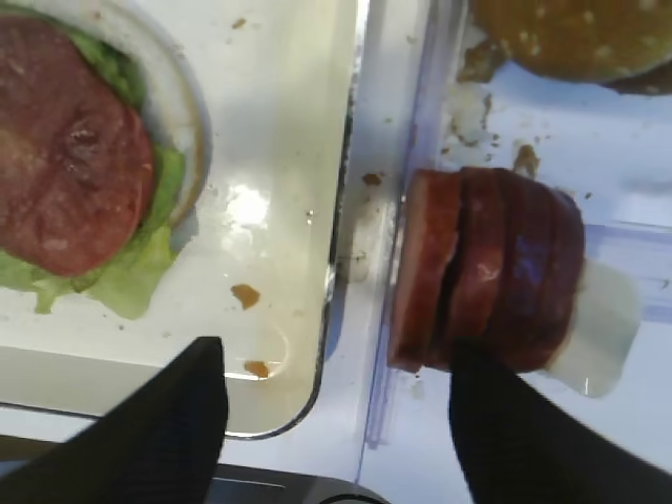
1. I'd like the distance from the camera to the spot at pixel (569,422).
83 mm
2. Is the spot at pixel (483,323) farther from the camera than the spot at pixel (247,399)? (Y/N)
N
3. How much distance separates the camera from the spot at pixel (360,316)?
209 mm
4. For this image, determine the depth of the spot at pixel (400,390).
219 mm
